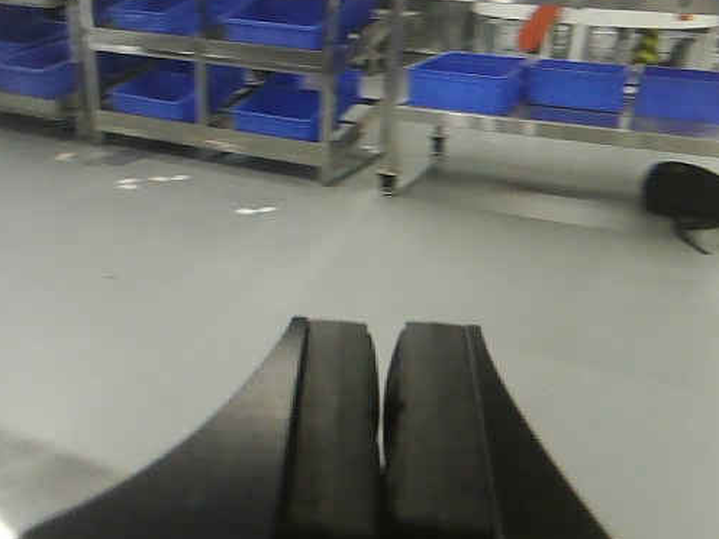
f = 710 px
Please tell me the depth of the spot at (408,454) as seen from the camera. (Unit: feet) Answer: 0.3 ft
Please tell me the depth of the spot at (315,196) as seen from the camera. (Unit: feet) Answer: 9.3 ft
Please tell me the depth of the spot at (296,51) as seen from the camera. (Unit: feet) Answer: 9.1 ft
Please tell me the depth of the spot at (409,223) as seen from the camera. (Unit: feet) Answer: 8.6 ft
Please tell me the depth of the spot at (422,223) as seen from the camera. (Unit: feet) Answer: 8.6 ft
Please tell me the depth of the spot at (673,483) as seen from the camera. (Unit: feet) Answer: 5.0 ft
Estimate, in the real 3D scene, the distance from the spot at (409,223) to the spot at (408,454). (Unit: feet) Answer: 8.4 ft
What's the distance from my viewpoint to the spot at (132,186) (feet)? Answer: 9.5 ft
